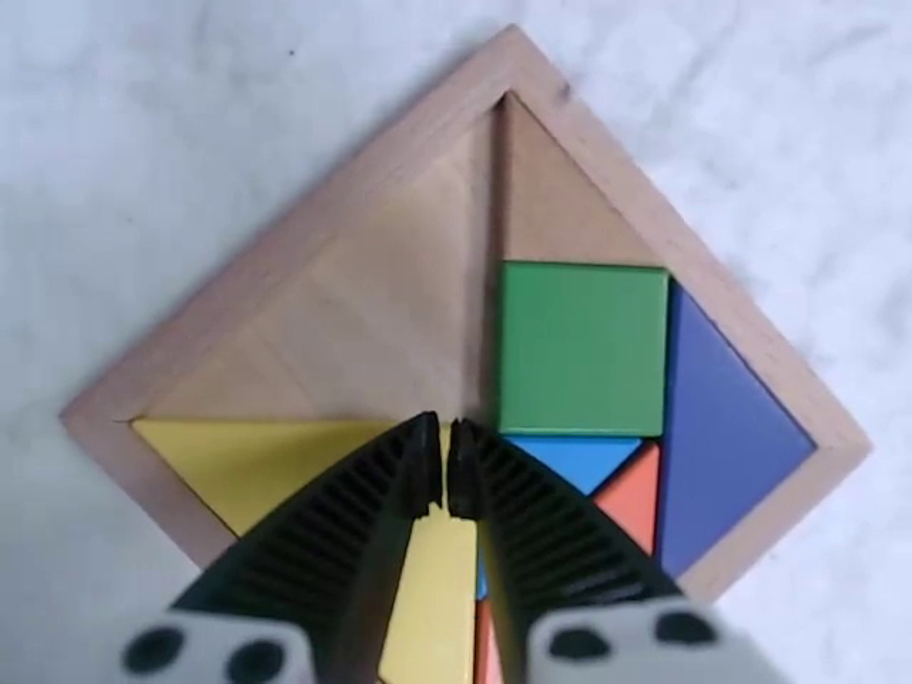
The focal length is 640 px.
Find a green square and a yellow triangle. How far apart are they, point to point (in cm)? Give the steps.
Green square: at (582, 348), depth ≈ 13.2 cm
Yellow triangle: at (244, 463), depth ≈ 13.1 cm
Gap in the image plane ≈ 7.3 cm
Depth gap = 13.2 − 13.1 = 0.1 cm
Distance = √(gap in the image plane² + depth gap²) = √(7.3² + 0.1²) = 7.3 cm
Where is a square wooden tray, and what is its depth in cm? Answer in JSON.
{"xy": [299, 237], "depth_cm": 13.2}
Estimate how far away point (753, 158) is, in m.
0.144
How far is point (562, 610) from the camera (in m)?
0.080
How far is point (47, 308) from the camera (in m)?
0.129
